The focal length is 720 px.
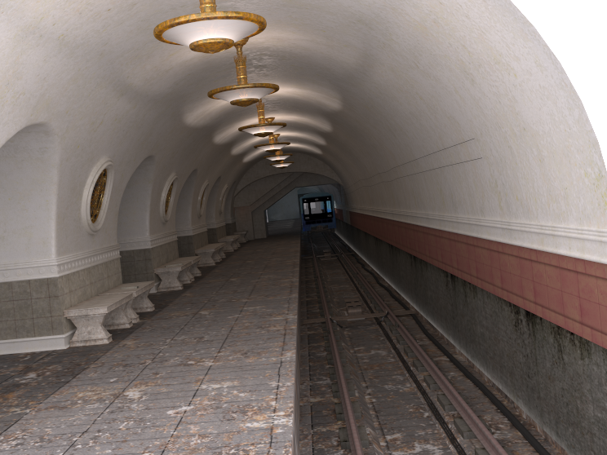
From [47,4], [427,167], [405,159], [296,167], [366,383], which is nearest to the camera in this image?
[47,4]

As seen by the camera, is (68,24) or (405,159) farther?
(405,159)

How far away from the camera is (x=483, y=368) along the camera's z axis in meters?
10.5

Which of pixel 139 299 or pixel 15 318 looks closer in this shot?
pixel 15 318

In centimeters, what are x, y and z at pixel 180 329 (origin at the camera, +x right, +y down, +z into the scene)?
(-176, 146, 1032)

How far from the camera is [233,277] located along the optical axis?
17.3 meters

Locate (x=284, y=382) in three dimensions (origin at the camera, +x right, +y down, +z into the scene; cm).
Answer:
(-18, 144, 675)

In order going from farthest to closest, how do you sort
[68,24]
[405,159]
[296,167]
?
[296,167] > [405,159] > [68,24]

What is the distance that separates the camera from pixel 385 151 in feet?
50.6

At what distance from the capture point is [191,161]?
1859cm

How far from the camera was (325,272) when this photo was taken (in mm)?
27700

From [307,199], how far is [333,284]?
23.6 meters

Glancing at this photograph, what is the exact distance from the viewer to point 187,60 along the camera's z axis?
10421mm

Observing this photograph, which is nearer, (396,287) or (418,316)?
(418,316)

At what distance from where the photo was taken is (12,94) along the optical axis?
6.96 meters

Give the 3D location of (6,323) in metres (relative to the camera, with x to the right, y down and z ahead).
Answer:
(-4.02, 1.30, 9.62)

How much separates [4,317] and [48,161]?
7.47 feet

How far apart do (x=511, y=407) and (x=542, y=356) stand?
136 cm

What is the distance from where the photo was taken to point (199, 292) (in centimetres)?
1486

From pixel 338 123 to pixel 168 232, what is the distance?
16.3ft

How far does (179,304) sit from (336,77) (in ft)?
16.2

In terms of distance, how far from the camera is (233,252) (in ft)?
89.0

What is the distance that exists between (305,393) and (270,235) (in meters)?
28.9
